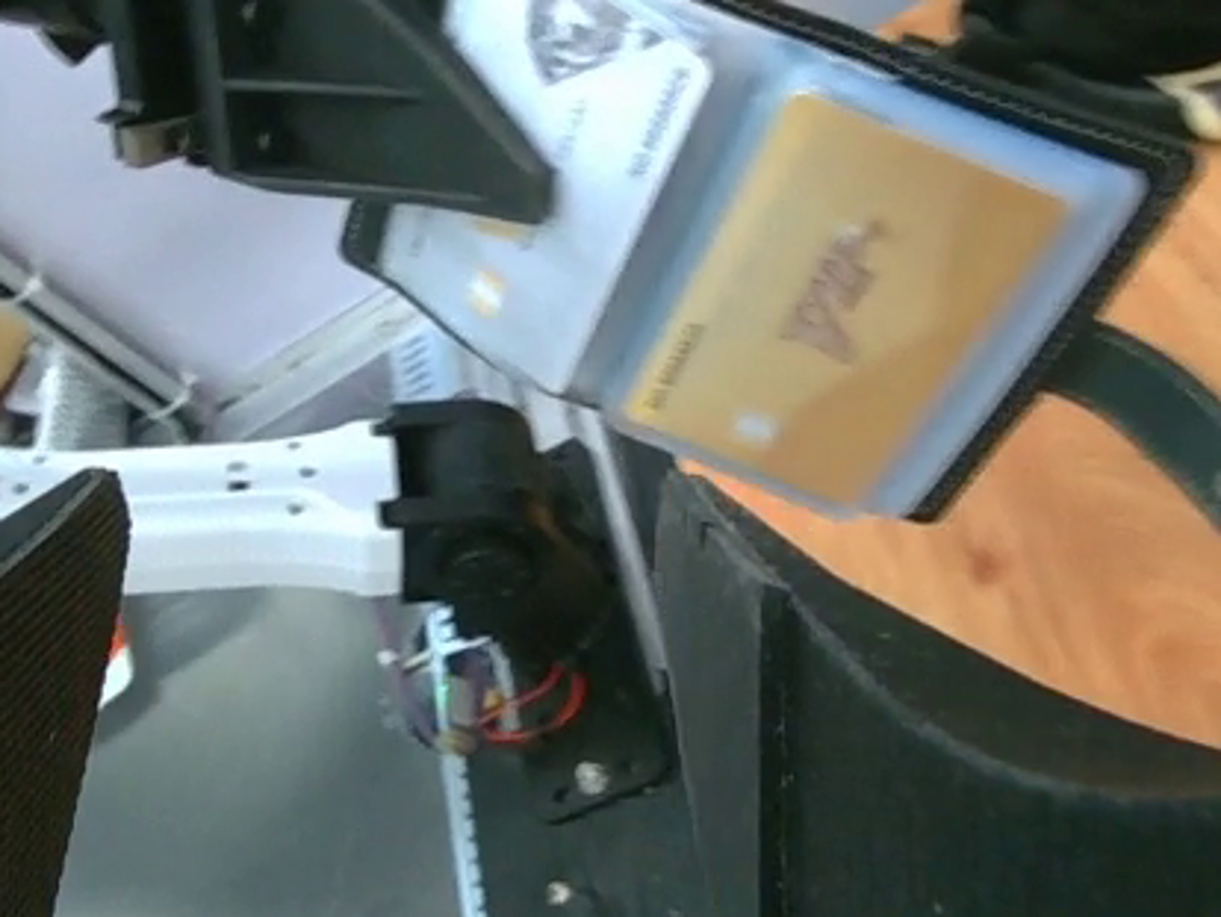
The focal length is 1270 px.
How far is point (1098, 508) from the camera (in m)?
0.51
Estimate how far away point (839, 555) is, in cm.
57.0
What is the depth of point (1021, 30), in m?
0.62
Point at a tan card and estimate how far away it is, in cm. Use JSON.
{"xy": [874, 252], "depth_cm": 23.2}
